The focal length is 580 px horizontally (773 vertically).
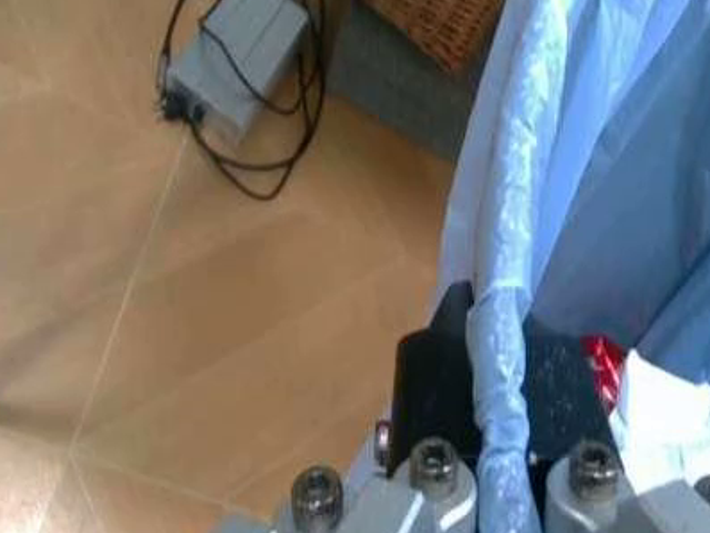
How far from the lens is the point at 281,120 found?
1.080m

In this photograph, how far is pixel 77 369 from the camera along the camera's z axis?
0.830 meters

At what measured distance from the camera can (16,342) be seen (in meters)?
0.822

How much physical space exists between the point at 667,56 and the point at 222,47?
0.944 meters

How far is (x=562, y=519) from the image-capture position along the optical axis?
0.279 ft

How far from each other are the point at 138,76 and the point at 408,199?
1.579ft

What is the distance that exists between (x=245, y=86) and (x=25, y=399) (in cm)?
48.8

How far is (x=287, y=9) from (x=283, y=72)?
0.085 m

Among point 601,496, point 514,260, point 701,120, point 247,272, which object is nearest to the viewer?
point 601,496

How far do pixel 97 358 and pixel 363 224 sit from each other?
17.64 inches

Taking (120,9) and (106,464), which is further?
(120,9)

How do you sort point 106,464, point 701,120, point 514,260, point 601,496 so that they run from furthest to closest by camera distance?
point 106,464, point 701,120, point 514,260, point 601,496

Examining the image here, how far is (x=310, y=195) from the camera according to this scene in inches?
40.90

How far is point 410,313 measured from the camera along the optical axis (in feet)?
3.291

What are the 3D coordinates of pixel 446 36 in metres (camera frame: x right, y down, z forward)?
(0.167, -0.309, 1.052)

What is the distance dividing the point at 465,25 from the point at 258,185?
16.38 inches

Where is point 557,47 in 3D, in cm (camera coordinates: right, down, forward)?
(4.3, -3.5, 12.2)

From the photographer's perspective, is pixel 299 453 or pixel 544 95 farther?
pixel 299 453

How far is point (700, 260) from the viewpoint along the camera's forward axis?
0.212m

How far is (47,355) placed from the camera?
826mm

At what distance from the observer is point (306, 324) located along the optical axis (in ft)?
3.099

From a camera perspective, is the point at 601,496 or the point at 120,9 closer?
the point at 601,496

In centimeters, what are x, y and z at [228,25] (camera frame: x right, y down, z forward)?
(-21.4, -31.0, 106.2)
